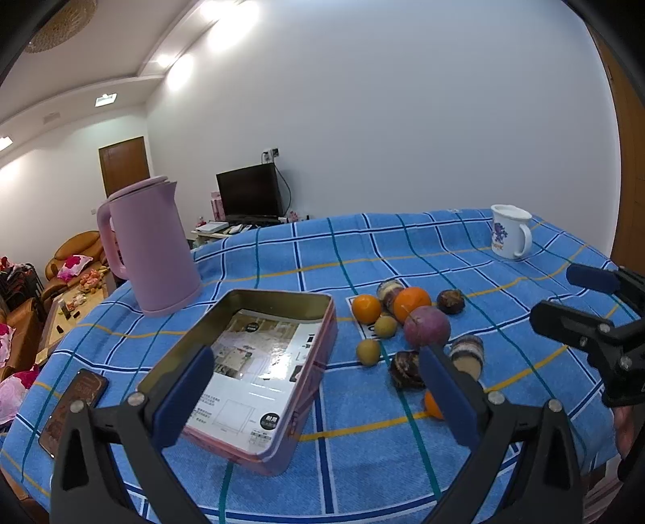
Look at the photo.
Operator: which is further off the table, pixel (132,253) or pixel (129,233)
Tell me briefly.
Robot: Pixel (129,233) is higher.
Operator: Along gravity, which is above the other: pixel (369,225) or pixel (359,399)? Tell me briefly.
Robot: It's pixel (369,225).
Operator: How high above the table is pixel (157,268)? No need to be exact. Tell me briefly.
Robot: Its height is 77 mm.
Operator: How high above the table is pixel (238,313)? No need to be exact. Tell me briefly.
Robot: It's 0 mm up.
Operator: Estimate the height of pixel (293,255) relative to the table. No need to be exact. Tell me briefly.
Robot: It's 16 mm up.
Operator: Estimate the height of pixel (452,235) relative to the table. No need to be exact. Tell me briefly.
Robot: Its height is 17 mm.
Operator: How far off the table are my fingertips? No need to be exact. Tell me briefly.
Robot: I'd estimate 107 mm.
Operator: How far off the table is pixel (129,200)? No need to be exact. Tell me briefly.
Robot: It's 199 mm up.
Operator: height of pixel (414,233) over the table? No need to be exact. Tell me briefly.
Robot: Its height is 25 mm.
